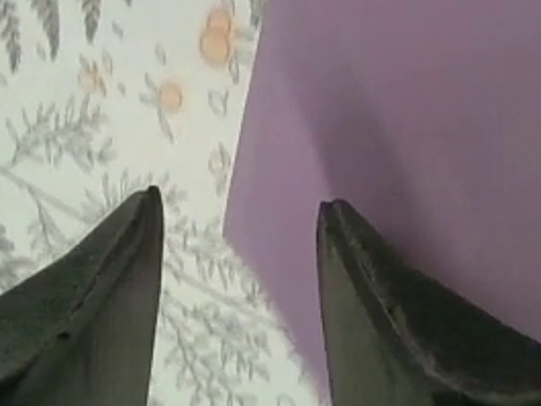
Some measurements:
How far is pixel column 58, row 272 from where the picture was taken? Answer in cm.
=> 10.4 cm
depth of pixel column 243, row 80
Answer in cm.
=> 24.5 cm
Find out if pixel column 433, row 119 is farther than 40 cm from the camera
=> no
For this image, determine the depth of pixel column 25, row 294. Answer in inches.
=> 3.8 in
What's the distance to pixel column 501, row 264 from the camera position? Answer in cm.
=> 22.1 cm
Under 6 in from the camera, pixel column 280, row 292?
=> no
